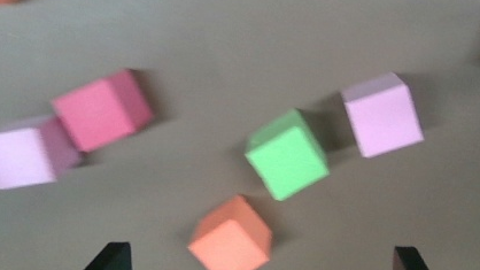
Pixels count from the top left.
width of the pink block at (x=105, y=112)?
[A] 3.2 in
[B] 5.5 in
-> [A]
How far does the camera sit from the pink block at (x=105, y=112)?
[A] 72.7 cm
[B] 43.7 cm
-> [B]
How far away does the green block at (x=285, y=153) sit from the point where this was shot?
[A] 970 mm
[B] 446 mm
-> [B]
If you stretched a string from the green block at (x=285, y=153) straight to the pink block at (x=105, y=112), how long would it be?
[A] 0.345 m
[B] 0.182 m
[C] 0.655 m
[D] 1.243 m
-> [B]
